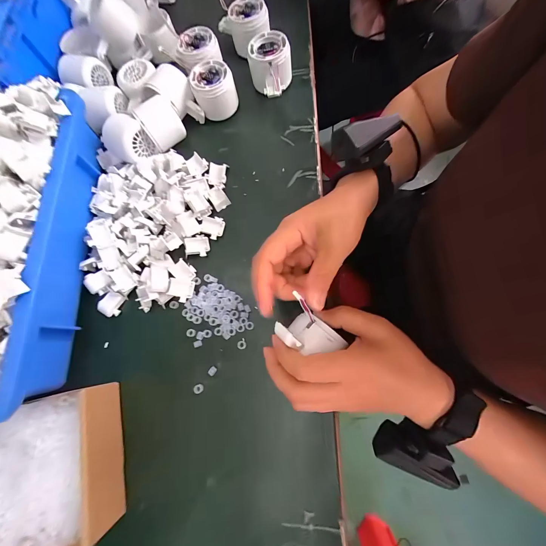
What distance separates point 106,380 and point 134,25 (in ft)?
1.646

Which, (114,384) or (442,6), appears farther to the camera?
(442,6)

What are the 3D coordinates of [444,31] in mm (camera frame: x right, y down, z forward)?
(362, -510, 550)

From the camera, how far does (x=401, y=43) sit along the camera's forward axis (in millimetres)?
565

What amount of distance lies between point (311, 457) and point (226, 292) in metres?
0.200

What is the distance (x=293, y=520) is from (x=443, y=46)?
878mm

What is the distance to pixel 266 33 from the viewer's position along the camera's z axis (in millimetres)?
361

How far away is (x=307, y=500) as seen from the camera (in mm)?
254

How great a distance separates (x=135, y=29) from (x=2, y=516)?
61.8 cm

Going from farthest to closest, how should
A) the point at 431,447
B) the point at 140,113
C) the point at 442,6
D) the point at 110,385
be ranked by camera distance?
1. the point at 442,6
2. the point at 140,113
3. the point at 110,385
4. the point at 431,447

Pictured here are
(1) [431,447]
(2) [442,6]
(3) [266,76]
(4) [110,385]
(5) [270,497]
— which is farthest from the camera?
(2) [442,6]

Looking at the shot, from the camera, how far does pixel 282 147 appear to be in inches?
14.36

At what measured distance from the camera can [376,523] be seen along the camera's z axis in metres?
0.855

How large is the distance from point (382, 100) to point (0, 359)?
81.4 centimetres

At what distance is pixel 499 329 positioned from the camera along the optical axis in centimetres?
30.3

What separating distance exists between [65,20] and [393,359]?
0.660 meters

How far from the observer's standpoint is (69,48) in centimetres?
39.3

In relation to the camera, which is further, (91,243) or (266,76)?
(266,76)

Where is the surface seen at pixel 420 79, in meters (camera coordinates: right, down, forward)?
(0.181, -0.236, 0.318)

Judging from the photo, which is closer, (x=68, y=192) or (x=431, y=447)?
(x=431, y=447)

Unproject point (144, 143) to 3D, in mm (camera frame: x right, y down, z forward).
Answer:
(-171, -173, 348)

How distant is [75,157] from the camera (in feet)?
1.048

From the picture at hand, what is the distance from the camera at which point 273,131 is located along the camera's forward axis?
0.372m
